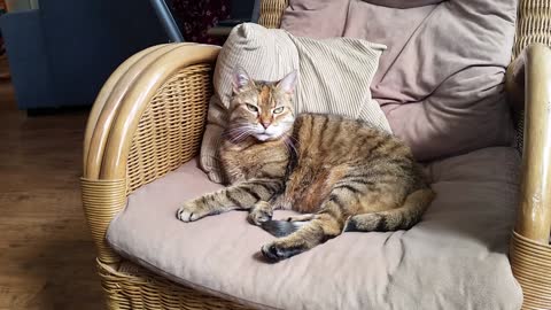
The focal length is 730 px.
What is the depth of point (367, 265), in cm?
110.9
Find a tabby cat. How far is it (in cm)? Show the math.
Pixel: (310, 171)
Endpoints: (220, 148), (427, 203)
Size in pixels = √((427 - 220)² + (203 - 148)²) = 214 px
Actual size ≈ 41.0 cm
Distance = focal length × actual size / size in pixels = 730 × 41.0 / 214 = 139.9 cm
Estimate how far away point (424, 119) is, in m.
1.46
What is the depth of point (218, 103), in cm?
150.6
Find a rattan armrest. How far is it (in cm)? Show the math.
Pixel: (144, 126)
Endpoints: (88, 223), (192, 44)
Size in pixels = √((192 - 88)² + (223 - 44)²) = 207 px
Actual size ≈ 38.1 cm
Distance = focal length × actual size / size in pixels = 730 × 38.1 / 207 = 134.4 cm
